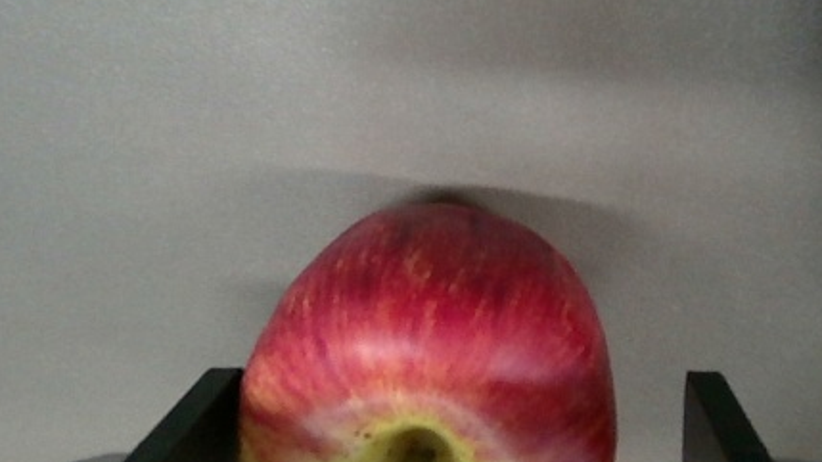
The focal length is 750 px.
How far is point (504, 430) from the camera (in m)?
0.120
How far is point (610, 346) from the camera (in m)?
0.187
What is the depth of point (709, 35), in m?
0.168
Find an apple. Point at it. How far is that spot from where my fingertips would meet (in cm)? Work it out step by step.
Where the fingertips would meet: at (465, 411), depth ≈ 16.4 cm
Apple: at (426, 418), depth ≈ 12.2 cm
Ahead = object depth − fingertip depth = 12.2 − 16.4 = -4.2 cm
Right of the fingertips ≈ -0.4 cm
Down from the fingertips ≈ -1.5 cm
Straight-line distance = √(ahead² + right² + down²) = √((-4.2)² + (-0.4)² + (-1.5)²) = 4.5 cm
